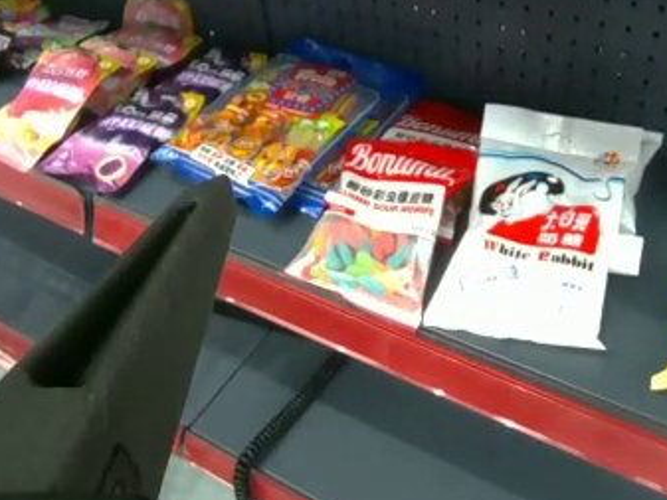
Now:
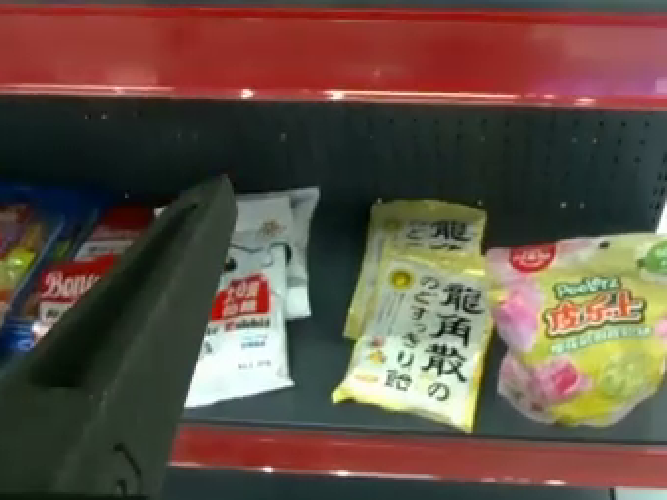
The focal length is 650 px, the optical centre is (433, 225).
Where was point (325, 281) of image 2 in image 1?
[657, 242]
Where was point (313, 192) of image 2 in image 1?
[656, 139]
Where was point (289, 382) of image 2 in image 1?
[600, 345]
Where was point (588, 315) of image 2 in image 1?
out of view
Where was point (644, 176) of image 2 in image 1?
out of view
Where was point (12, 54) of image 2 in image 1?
out of view
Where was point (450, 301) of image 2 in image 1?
out of view
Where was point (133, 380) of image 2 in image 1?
on the gripper
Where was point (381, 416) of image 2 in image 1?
out of view
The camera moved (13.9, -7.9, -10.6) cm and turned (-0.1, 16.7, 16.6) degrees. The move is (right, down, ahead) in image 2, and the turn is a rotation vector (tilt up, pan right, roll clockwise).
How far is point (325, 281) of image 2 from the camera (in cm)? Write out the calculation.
Match in image 1: (657, 242)
Lens distortion: small
With the camera's turn undone = (657, 242) rotated by (0.1, -16.7, -16.6) degrees = (457, 205)
Shift in x = 457 - 325 = 132 px
Pixels from centre = 457 - 433 = 24 px
Depth = (focal length * move right - pixels from centre * move ahead) / shift = (650 * 13.9 - 24 * (-10.6)) / 132 = (9035 - (-254.4)) / 132 = 9289.4 / 132 = 70.4 cm
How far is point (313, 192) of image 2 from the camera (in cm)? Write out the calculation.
Match in image 1: (656, 139)
Lens distortion: small
With the camera's turn undone = (656, 139) rotated by (0.1, -16.7, -16.6) degrees = (429, 111)
Shift in x = 429 - 313 = 116 px
Pixels from centre = 429 - 433 = -4 px
Depth = (focal length * move right - pixels from centre * move ahead) / shift = (650 * 13.9 - (-4) * (-10.6)) / 116 = (9035 - 42.4) / 116 = 8992.6 / 116 = 77.5 cm
